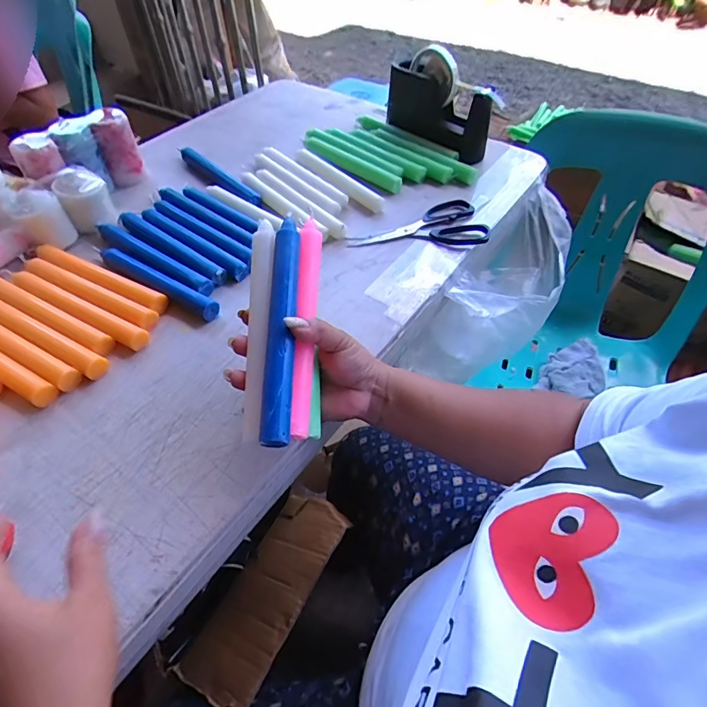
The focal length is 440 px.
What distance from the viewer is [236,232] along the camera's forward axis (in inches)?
22.28

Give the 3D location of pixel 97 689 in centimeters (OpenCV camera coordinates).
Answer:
(-12.4, 16.3, 21.5)

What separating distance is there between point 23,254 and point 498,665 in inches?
25.75

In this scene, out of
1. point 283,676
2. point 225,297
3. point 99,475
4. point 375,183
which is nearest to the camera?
point 99,475

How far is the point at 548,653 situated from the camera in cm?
20.3

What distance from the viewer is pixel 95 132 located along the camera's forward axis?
0.610 meters

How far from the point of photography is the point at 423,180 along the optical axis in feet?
2.233

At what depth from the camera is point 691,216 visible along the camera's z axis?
45.80 inches

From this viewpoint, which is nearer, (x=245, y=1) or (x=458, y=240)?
(x=458, y=240)

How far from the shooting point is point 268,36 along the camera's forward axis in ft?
7.562

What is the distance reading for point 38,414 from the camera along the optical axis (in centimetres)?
42.0

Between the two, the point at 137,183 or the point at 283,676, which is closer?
the point at 137,183

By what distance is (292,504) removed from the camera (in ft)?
2.091

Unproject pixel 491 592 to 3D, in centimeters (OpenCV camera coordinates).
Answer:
(7.3, 12.6, 23.3)

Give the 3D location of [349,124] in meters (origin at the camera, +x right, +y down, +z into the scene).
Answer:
(-0.007, -0.431, 0.834)

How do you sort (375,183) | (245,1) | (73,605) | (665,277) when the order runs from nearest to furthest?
(73,605), (375,183), (665,277), (245,1)

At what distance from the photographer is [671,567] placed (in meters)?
0.195

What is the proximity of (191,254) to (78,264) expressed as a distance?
0.443ft

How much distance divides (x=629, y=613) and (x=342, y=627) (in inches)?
36.34

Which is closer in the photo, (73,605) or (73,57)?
(73,605)

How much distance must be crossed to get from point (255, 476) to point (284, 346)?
123mm

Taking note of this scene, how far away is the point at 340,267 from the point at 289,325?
0.739ft

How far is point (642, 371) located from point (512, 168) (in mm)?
468
